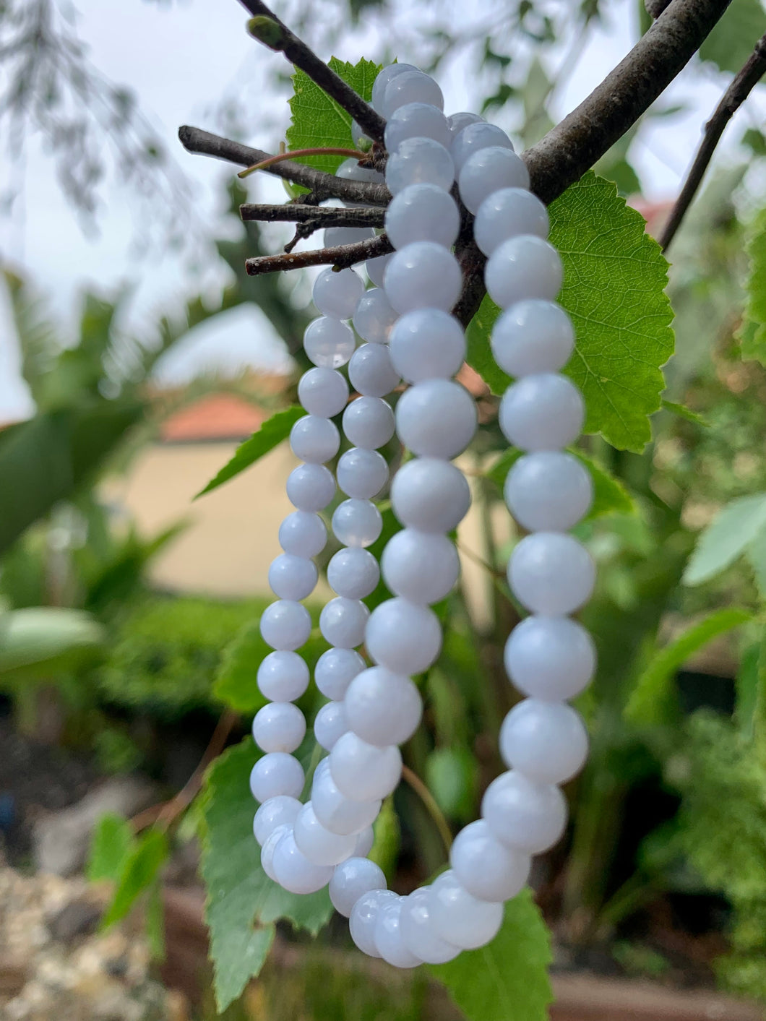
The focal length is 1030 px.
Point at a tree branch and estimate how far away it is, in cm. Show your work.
Position in the image: (284, 167)
Opposite edges: (178, 133), (386, 202)
Apparent size = sqrt((386 - 178)^2 + (202 - 133)^2) = 219 px
True size ≈ 2.4 cm
Depth = focal length * true size / apparent size = 1030 * 2.4 / 219 = 11.3 cm
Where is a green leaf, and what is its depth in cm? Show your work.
Position in the image: (603, 311)
Opposite edges: (590, 173), (615, 446)
Apparent size = sqrt((615 - 590)^2 + (446 - 173)^2) = 274 px
True size ≈ 3.5 cm
Depth = focal length * true size / apparent size = 1030 * 3.5 / 274 = 13.2 cm
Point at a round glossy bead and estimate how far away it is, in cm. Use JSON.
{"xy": [543, 741], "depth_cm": 9.2}
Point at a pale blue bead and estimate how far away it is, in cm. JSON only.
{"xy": [551, 573], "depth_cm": 9.1}
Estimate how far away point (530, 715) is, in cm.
9.2
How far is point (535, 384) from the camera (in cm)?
9.2
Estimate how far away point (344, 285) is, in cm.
12.7
